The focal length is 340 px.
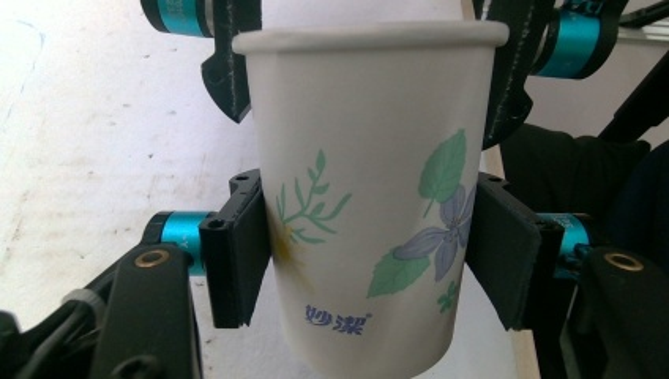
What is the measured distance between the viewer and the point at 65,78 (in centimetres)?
23.3

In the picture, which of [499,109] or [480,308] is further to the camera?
[480,308]

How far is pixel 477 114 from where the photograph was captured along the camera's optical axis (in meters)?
0.06

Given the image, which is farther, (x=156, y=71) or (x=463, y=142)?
(x=156, y=71)

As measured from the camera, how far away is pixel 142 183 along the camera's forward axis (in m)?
0.20

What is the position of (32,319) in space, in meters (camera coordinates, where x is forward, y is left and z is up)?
(0.170, 0.151, -0.065)

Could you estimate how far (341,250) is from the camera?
6.6cm

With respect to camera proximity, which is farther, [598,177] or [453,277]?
[598,177]

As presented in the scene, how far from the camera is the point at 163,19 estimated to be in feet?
0.26

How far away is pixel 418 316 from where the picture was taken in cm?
7.4

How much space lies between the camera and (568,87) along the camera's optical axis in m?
0.93

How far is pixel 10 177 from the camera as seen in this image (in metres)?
0.20

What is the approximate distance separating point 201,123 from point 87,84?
9.0 centimetres

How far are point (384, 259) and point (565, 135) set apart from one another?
357mm

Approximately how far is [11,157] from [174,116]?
0.10 metres

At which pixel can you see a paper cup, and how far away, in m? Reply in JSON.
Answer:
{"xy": [371, 213], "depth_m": 0.062}

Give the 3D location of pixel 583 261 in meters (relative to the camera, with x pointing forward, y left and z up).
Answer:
(0.063, -0.046, -0.013)

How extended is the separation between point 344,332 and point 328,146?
0.04m
